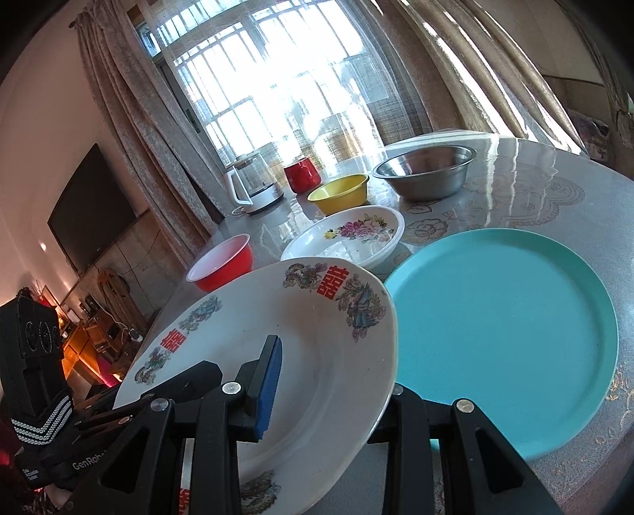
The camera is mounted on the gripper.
Work out which of the point at (126, 412) and the point at (168, 381) is closer to the camera.
[1] the point at (126, 412) [2] the point at (168, 381)
[1]

Report the depth value at the turquoise round plate at (507, 329).
[1] 2.5 inches [2] 4.9 inches
[2]

How far back from the lens is the point at (136, 215)?
[1] 98.5 inches [2] 22.1 inches [3] 46.7 inches [4] 10.5 inches
[3]

